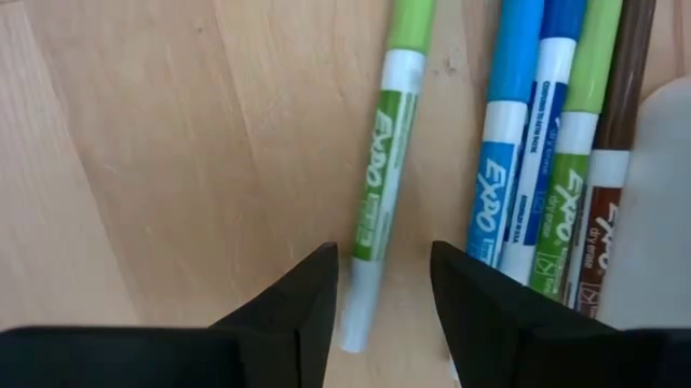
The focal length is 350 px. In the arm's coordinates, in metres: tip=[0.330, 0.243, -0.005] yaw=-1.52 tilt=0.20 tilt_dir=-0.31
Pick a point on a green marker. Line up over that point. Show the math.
Green marker: pixel (380, 162)
Spot straight below the gripper: (381, 256)
Gap right in the image ≈ -0.001 m
Gap up in the image ≈ 0.030 m
Image right, in the arm's axes = (cos(yaw), sin(yaw)) = (cos(-1.52), sin(-1.52)) = (0.051, -0.999)
Image up, in the arm's axes = (-sin(yaw), cos(yaw)) = (0.999, 0.051)
Move = gap right · image right + gap up · image up = -0.001 · (0.051, -0.999) + 0.030 · (0.999, 0.051) = (0.030, 0.003) m
Goal = tip + move = (0.330, 0.243) + (0.030, 0.003) = (0.360, 0.246) m
Length of the move = √(0.030² + 0.003²) = 0.030 m
Already lined up (within 0.02 m)? 0.030 ≥ 0.02, so no
